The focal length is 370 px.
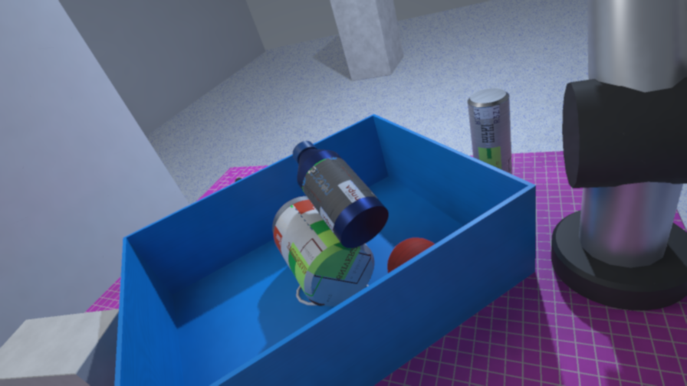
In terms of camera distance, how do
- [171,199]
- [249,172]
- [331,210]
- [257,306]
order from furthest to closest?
[171,199] → [249,172] → [257,306] → [331,210]

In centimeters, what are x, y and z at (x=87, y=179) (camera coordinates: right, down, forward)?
(-55.6, -2.9, 81.4)

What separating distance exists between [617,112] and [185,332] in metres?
0.520

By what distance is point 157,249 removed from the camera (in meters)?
0.520

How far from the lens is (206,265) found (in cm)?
56.4

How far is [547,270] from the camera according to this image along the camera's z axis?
415 millimetres

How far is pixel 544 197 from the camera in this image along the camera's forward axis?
0.508 m

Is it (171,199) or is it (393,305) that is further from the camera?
(171,199)

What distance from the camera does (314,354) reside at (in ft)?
1.012

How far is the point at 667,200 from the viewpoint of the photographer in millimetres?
307

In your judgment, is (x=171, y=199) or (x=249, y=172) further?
(x=171, y=199)

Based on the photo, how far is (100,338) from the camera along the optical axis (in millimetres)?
414

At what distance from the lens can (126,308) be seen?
15.18 inches

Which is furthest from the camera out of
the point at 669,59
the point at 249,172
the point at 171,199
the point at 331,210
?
the point at 171,199

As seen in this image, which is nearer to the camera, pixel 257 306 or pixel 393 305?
pixel 393 305

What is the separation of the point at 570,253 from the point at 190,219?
18.43 inches

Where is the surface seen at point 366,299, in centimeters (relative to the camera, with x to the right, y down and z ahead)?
(1.9, 8.9, 31.1)

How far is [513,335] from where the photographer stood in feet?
1.203

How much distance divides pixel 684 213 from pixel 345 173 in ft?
4.279

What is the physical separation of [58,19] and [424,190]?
0.813 meters

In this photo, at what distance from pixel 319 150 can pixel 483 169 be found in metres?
0.184

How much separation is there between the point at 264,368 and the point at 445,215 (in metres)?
0.333

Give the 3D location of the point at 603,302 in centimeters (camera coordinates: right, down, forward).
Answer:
(25.0, 10.5, 36.0)
